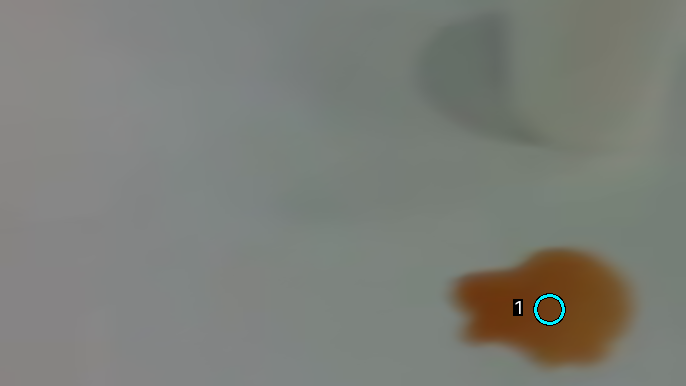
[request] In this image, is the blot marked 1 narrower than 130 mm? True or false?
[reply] True
